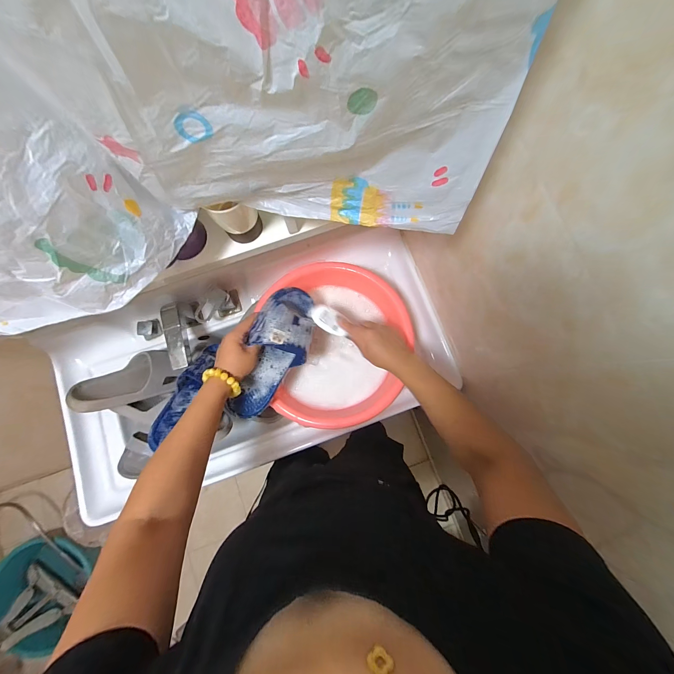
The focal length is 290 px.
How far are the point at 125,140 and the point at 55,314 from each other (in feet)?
0.855

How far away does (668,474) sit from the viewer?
297mm

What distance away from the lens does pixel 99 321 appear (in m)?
0.679

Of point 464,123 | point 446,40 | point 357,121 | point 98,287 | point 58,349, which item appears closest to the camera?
point 446,40

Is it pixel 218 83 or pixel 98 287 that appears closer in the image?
pixel 218 83

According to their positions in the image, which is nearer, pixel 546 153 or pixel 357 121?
pixel 357 121

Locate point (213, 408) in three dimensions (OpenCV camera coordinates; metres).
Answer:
(-0.190, 0.111, 0.448)

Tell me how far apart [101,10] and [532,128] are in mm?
359

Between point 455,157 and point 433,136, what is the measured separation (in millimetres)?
31

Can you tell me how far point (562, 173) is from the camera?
284mm

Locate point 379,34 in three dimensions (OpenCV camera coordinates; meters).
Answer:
(0.024, -0.173, 0.165)

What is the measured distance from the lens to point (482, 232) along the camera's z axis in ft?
1.410

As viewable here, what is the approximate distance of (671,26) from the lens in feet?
0.612

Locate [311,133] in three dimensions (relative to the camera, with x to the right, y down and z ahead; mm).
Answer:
(-20, -162, 231)

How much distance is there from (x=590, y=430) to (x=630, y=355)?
140 millimetres

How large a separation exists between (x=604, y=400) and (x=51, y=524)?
2191 mm

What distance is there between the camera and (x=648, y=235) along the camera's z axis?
234 mm

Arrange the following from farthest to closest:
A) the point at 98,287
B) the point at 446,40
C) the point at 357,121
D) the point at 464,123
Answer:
the point at 98,287
the point at 464,123
the point at 357,121
the point at 446,40

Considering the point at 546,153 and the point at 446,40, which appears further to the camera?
the point at 546,153

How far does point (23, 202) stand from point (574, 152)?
477mm

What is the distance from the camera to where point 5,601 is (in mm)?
1252

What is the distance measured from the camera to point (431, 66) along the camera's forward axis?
0.191m

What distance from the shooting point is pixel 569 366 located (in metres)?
0.361
